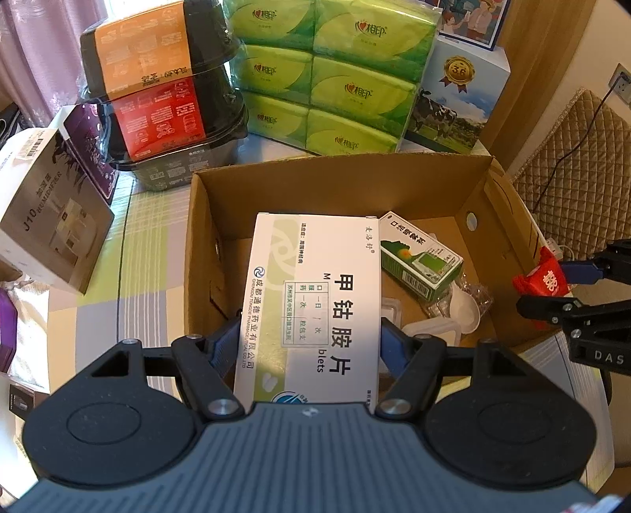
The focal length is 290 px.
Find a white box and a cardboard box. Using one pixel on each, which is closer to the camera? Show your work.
White box: pixel (312, 303), depth ~ 14.3 cm
Cardboard box: pixel (73, 210), depth ~ 27.6 cm
Depths: 14.3 < 27.6
Closer to the camera: white box
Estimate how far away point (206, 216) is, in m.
0.257
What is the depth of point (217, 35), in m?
0.245
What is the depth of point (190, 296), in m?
0.199
